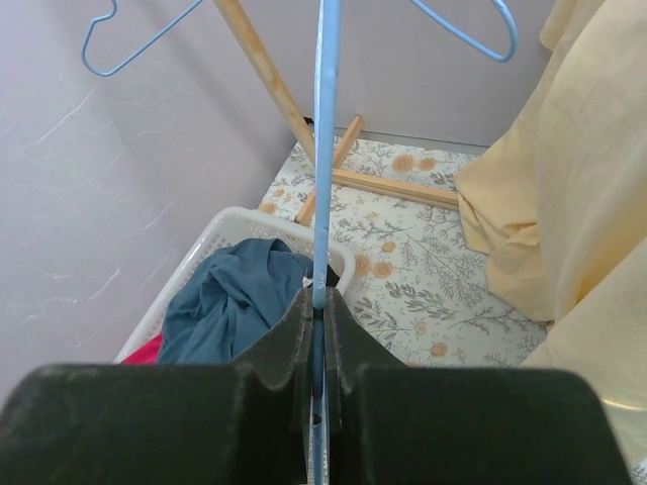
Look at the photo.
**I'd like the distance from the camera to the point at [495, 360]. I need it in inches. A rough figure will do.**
19 inches

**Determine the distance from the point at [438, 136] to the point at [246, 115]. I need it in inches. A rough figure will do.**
14 inches

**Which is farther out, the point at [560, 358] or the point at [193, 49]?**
the point at [193, 49]

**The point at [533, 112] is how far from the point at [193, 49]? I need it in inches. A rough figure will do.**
19 inches

